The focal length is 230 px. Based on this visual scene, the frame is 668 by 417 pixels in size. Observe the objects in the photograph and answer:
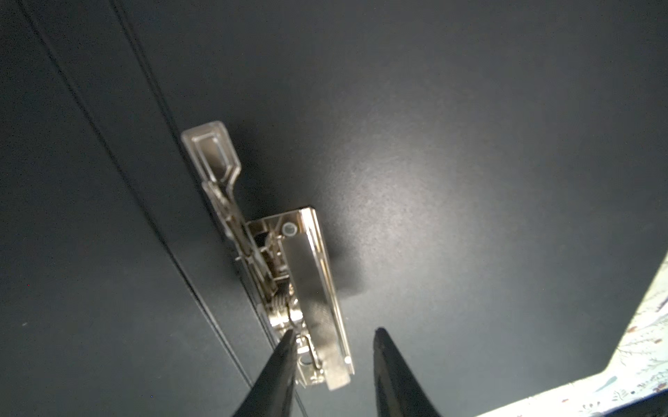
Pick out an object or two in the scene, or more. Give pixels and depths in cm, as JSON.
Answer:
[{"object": "metal clip", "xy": [300, 275], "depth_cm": 9.0}]

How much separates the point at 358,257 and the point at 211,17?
8.8 centimetres

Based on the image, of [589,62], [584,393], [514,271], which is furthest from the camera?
[584,393]

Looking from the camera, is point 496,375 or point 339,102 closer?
point 339,102

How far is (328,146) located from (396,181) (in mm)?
29

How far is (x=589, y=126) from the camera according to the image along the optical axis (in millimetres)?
96

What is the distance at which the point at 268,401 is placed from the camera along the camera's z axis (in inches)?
2.40

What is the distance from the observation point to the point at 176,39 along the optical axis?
61mm

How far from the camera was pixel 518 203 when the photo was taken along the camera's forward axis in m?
0.106

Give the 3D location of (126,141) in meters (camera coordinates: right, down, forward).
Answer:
(-0.061, -0.019, 0.069)

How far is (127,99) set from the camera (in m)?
0.064

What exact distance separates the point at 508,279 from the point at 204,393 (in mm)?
169

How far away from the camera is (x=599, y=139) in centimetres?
9.9

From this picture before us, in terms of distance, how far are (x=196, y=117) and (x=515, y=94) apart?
108 mm

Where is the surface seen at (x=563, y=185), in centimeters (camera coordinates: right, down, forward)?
(10.4, -1.0, 10.6)

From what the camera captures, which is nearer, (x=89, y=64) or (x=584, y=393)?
(x=89, y=64)

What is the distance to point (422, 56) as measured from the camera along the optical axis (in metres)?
0.073

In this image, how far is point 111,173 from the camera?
0.072 m
